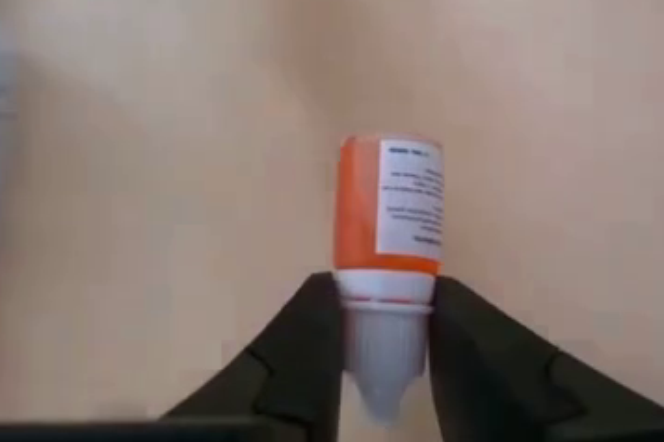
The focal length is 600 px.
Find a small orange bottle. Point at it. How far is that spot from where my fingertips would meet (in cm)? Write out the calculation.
Where the fingertips would meet: at (386, 309), depth ≈ 11.0 cm
Small orange bottle: at (389, 214), depth ≈ 10.2 cm
Ahead = object depth - fingertip depth = 10.2 - 11.0 = -0.8 cm
Right of the fingertips ≈ 0.0 cm
Down from the fingertips ≈ -1.7 cm
Total distance = sqrt(ahead^2 + right^2 + down^2) = sqrt((-0.8)^2 + 0.0^2 + (-1.7)^2) = 1.9 cm
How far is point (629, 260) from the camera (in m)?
0.12
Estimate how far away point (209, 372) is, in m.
0.15
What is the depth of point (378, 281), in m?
0.10
